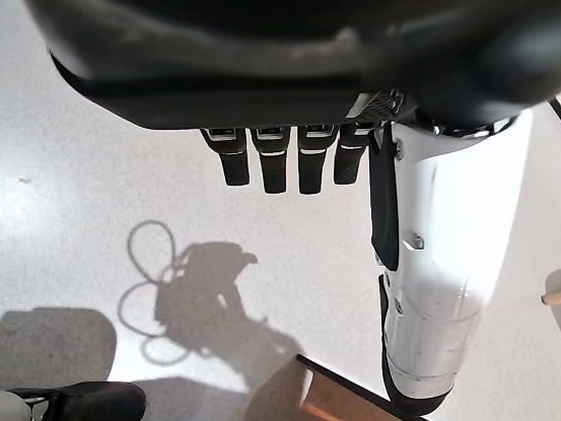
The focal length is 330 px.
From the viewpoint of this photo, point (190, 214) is 24.9 in away.
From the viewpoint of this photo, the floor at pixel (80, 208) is 22.6 in away.
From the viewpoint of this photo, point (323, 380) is 23.3 in away.
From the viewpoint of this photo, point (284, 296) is 24.7 in away.
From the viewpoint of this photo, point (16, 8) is 26.7 in away.
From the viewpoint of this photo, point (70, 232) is 21.9 in away.
